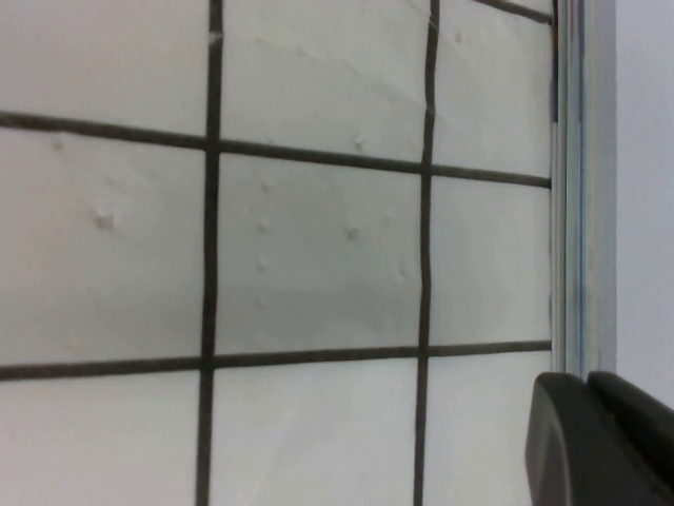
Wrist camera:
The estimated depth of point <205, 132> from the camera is 5 inches.
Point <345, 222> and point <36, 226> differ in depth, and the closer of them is point <36, 226>.
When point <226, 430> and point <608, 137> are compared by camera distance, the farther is point <608, 137>.
